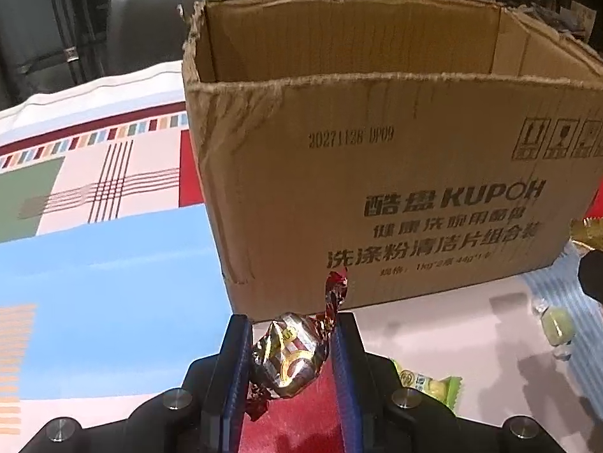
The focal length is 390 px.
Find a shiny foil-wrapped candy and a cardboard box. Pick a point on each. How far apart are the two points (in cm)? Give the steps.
Shiny foil-wrapped candy: pixel (289, 355), depth ≈ 10.9 cm
Cardboard box: pixel (421, 141), depth ≈ 14.6 cm
Offset across the image ≈ 8.7 cm
Depth offset = 14.6 - 10.9 = 3.7 cm
Total distance = √(offset across the image² + depth offset²) = √(8.7² + 3.7²) = 9.5 cm
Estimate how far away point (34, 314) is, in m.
0.23
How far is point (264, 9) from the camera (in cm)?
22.8
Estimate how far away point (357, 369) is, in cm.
8.6
